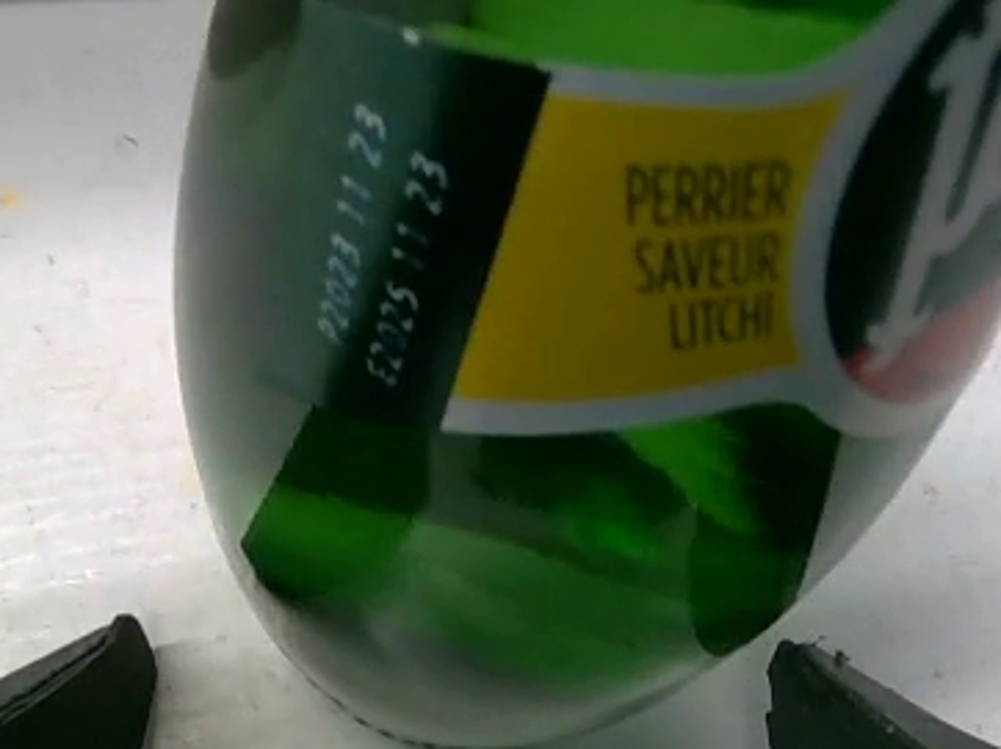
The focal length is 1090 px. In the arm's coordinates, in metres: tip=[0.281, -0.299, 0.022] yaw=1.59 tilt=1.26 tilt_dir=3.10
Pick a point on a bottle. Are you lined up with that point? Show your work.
Bottle: pixel (623, 192)
Going straight down, the gripper lands at: (456, 660)
Offset right in the picture ≈ -0.003 m
Offset up in the picture ≈ 0.007 m
Picture right, in the arm's axes = (cos(yaw), sin(yaw)) = (cos(1.59), sin(1.59)) = (-0.019, 1.000)
Picture up, in the arm's axes = (-sin(yaw), cos(yaw)) = (-1.000, -0.019)
Move = offset right * picture right + offset up * picture up = -0.003 * (-0.019, 1.000) + 0.007 * (-1.000, -0.019) = (-0.007, -0.003) m
Target = tip + move = (0.281, -0.299) + (-0.007, -0.003) = (0.274, -0.302) m
Length of the move = sqrt((-0.007)^2 + (-0.003)^2) = 0.008 m
Lined up (within 0.02 m)? 0.008 < 0.02, so yes
